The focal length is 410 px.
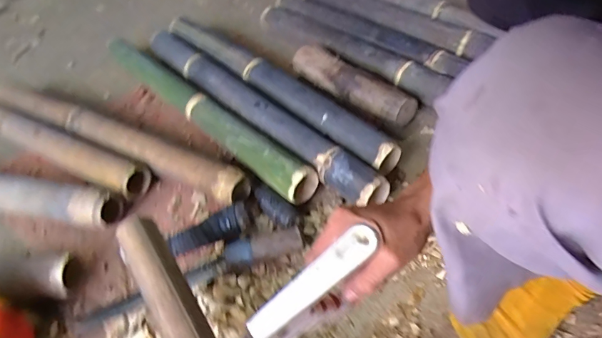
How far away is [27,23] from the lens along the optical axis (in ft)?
3.03

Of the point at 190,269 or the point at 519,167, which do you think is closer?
the point at 519,167

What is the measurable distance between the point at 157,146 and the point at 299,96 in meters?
0.24

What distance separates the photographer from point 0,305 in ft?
1.66

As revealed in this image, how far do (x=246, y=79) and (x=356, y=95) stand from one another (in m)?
0.20

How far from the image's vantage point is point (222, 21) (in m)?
0.92

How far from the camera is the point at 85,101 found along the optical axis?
960mm

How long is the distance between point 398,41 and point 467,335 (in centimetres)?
51.6

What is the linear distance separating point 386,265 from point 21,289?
476 millimetres

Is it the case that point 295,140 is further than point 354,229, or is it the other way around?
point 295,140

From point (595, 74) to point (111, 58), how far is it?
0.89 meters

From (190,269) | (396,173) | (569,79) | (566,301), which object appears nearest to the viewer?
(569,79)

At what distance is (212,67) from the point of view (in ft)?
2.46

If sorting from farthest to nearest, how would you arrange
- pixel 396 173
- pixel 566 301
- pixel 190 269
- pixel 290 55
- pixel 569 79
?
pixel 290 55, pixel 396 173, pixel 190 269, pixel 566 301, pixel 569 79

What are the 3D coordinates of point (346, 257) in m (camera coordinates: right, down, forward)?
(0.036, 0.069, 0.320)

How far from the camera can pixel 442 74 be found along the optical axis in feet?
2.23

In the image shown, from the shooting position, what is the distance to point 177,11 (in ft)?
3.32

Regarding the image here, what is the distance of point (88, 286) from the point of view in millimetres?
564

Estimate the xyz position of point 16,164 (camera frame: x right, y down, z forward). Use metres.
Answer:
(-0.496, -0.008, 0.709)

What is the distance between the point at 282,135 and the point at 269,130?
0.078 feet

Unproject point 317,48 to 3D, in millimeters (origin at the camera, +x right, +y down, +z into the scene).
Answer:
(30, -225, 760)

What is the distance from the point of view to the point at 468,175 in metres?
0.18

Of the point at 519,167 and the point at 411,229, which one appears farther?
the point at 411,229
